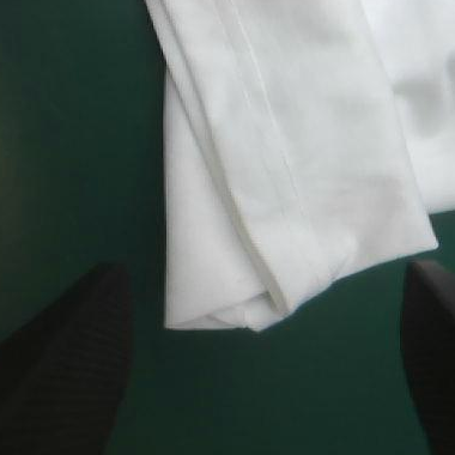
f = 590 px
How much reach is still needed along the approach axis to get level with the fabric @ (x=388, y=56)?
102 millimetres
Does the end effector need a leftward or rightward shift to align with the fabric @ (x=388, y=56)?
right
